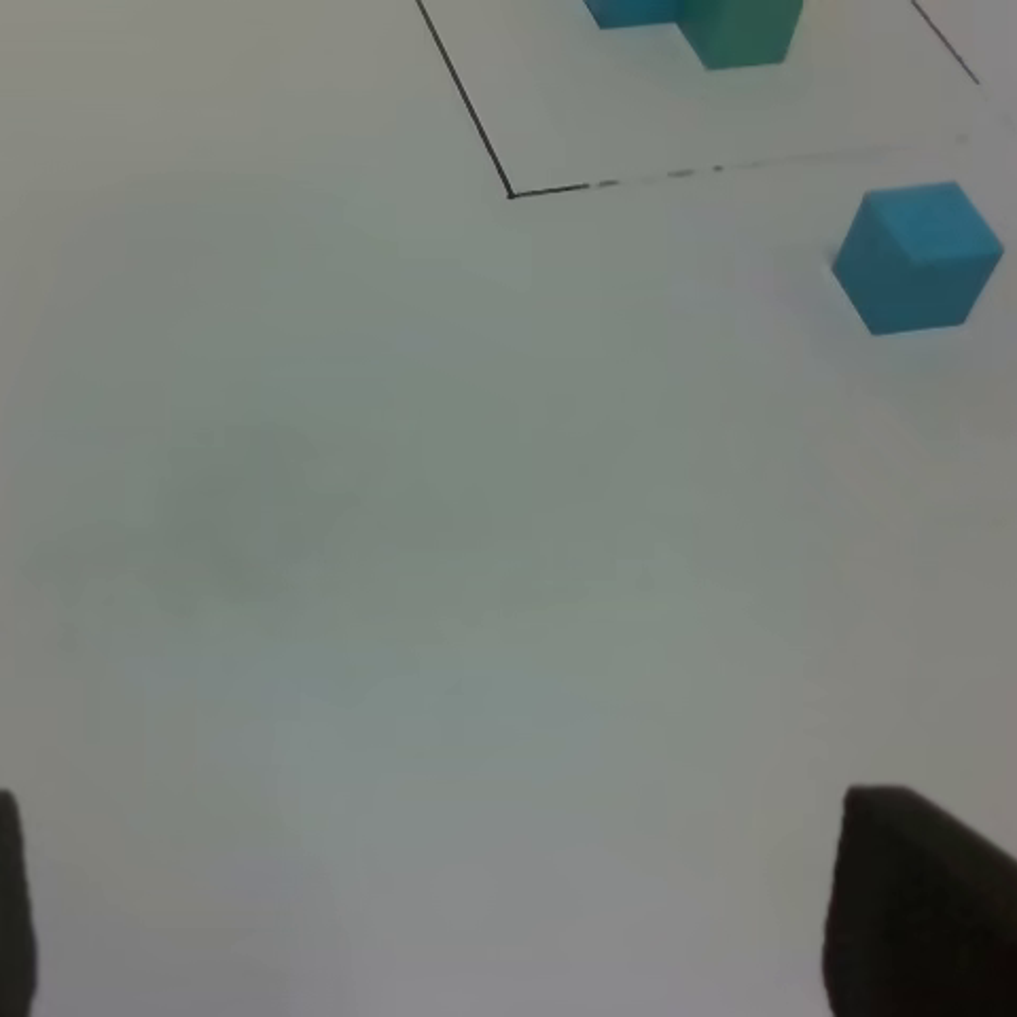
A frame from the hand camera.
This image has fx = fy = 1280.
Edge to edge, the blue block at [916, 263] spans 61 millimeters.
In terms of distance to the camera, between the blue block at [916, 263] and the teal-green cube at [732, 32] the larger belongs to the teal-green cube.
